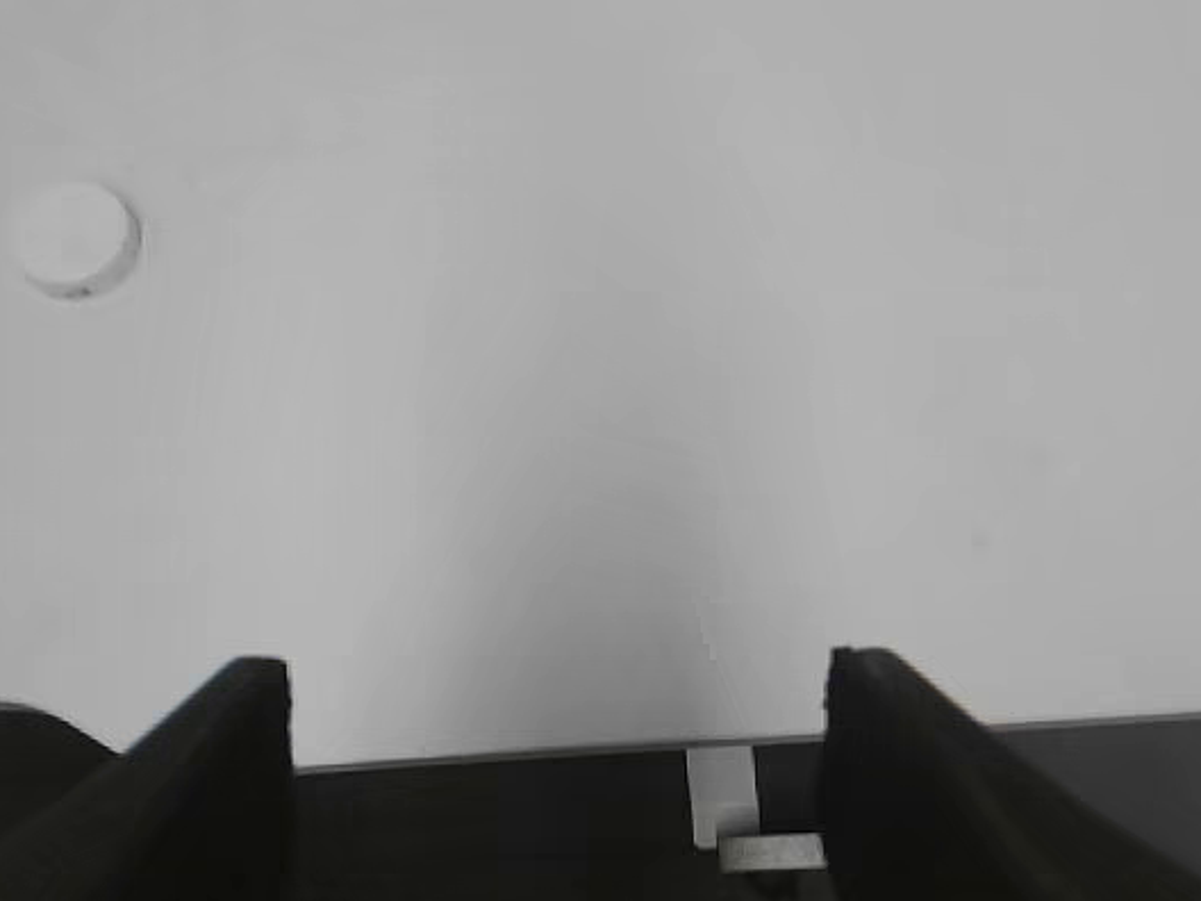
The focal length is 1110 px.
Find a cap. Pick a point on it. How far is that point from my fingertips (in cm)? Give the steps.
Where the fingertips would meet: pixel (565, 738), depth ~ 12.1 cm
Cap: pixel (78, 240), depth ~ 35.7 cm
Ahead = object depth - fingertip depth = 35.7 - 12.1 = 23.6 cm
Right of the fingertips ~ -15.7 cm
Down from the fingertips ~ -11.0 cm
Total distance = sqrt(ahead**2 + right**2 + down**2) = sqrt(23.6**2 + (-15.7)**2 + (-11.0)**2) = 30.4 cm
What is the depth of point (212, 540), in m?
0.334
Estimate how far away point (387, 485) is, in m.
0.342
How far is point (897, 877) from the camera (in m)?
0.100
